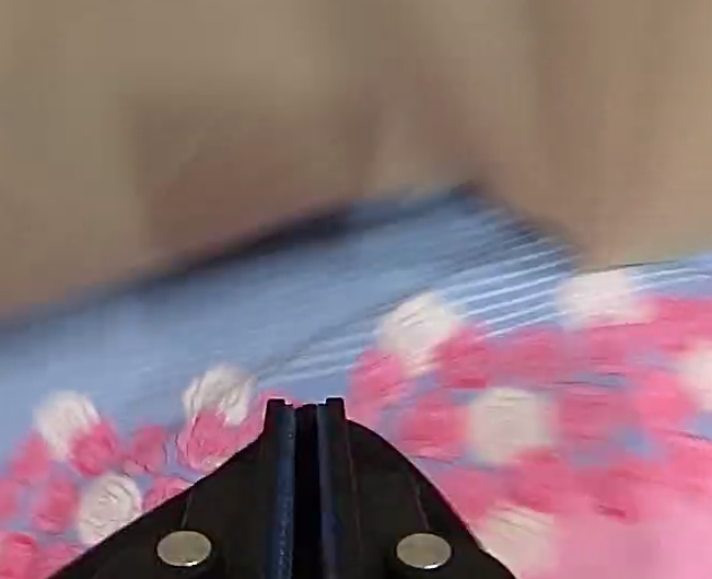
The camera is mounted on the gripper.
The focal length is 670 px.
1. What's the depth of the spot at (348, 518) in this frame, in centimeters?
~8.3 centimeters
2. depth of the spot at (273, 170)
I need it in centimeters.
~27.8 centimeters
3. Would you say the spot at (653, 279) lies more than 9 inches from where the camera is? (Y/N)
Y
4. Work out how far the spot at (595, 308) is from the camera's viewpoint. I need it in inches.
~11.9 inches
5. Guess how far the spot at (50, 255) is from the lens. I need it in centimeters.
~29.1 centimeters
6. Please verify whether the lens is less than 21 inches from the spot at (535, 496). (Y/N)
Y
